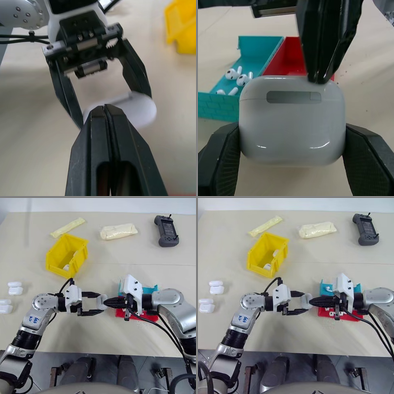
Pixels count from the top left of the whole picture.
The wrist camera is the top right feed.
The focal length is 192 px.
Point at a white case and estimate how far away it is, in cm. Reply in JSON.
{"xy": [291, 120], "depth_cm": 8.8}
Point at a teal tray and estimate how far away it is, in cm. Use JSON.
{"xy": [232, 82], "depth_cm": 27.2}
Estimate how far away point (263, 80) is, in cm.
9.0
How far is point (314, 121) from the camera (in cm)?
8.7
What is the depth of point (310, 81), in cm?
9.1
